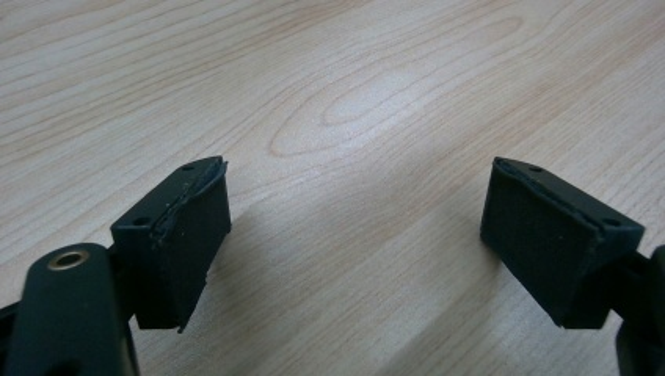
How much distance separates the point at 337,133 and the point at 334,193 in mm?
23

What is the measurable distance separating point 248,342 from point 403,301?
0.140ft

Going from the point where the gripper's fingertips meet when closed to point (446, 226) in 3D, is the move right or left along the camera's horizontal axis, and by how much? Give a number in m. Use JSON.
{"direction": "right", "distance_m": 0.030}

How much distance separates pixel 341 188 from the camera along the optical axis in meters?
0.109

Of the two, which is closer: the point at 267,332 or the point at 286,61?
the point at 267,332

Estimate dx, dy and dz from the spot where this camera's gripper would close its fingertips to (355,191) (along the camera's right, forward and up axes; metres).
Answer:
(0.002, 0.001, -0.006)

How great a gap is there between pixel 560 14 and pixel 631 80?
0.139ft

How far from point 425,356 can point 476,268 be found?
0.028 meters

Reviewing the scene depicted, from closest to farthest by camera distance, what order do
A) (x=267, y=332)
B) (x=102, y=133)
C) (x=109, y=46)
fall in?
(x=267, y=332), (x=102, y=133), (x=109, y=46)

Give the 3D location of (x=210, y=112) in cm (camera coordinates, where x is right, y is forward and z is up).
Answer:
(-4.4, 12.3, 2.8)

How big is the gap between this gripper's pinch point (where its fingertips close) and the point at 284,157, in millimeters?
23

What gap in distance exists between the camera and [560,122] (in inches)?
4.77

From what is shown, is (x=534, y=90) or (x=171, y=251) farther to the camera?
(x=534, y=90)

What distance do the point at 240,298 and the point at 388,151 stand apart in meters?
0.065

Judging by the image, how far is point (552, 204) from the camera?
68 millimetres

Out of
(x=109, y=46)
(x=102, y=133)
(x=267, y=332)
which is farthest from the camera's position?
(x=109, y=46)

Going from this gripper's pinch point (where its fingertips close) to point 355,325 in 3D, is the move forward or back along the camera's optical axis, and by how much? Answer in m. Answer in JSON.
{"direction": "back", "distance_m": 0.018}

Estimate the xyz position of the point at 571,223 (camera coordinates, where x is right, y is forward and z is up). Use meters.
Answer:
(0.045, 0.064, -0.007)

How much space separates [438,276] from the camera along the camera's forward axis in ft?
0.314

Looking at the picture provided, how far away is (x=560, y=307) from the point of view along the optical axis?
0.223 ft

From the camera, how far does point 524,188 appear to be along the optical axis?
3.02 inches

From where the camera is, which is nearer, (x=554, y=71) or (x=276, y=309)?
(x=276, y=309)

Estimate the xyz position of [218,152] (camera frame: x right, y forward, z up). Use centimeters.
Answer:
(-3.9, 11.5, 1.2)

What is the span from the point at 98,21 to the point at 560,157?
0.634 feet

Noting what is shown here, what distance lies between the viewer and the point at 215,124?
0.395ft

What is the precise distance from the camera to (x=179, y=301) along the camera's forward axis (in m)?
0.068

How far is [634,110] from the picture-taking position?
12.4cm
